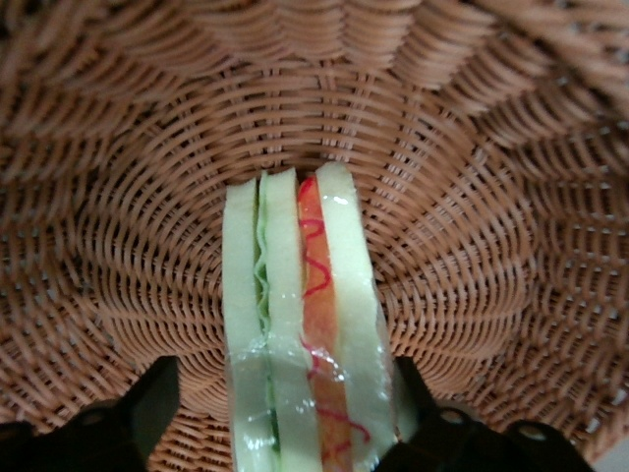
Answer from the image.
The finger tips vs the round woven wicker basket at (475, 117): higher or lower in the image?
lower
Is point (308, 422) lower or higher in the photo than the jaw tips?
lower
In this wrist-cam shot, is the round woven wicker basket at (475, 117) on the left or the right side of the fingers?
right
